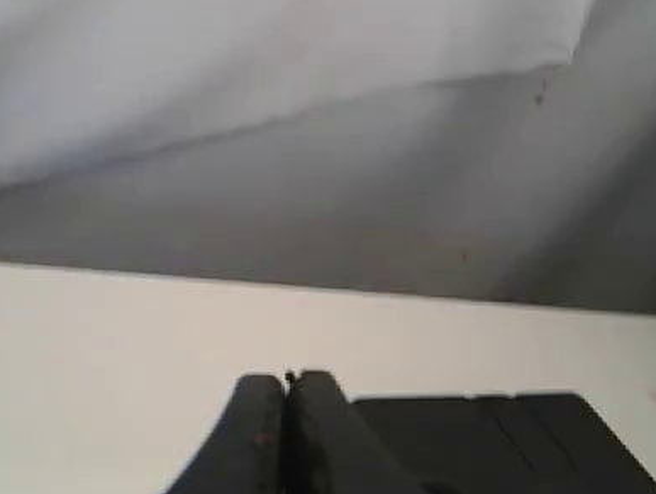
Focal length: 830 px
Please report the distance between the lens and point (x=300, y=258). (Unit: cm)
111.2
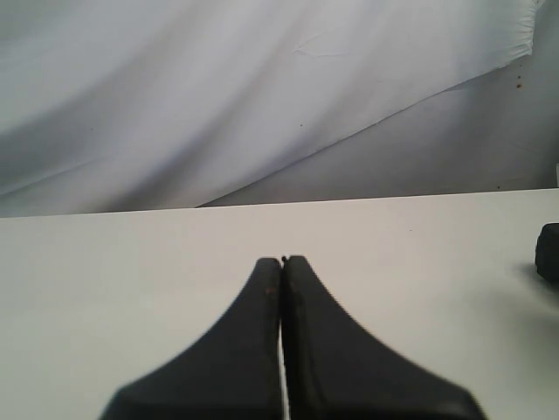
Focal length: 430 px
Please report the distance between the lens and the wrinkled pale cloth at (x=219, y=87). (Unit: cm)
86.4
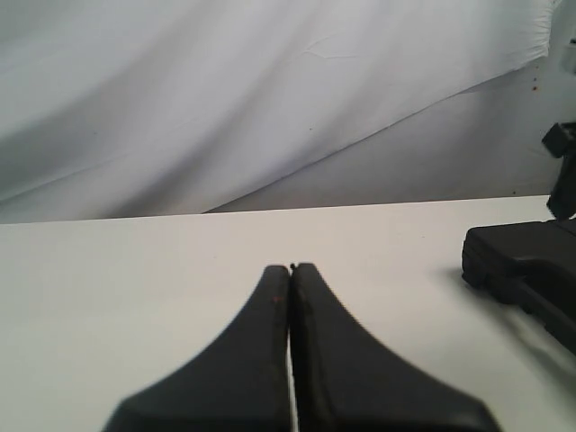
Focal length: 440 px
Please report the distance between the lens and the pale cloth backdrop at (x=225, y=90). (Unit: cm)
86.3
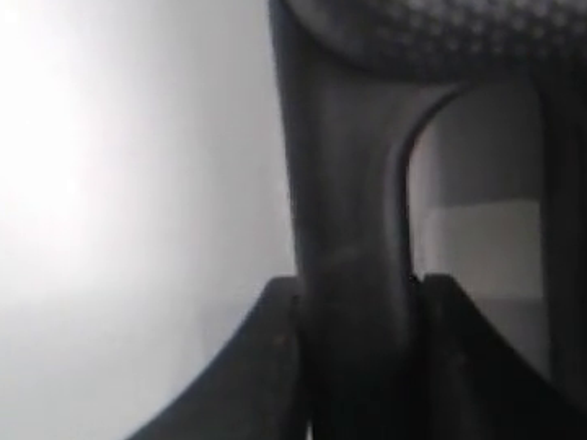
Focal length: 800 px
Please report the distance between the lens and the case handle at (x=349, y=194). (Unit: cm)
10.3
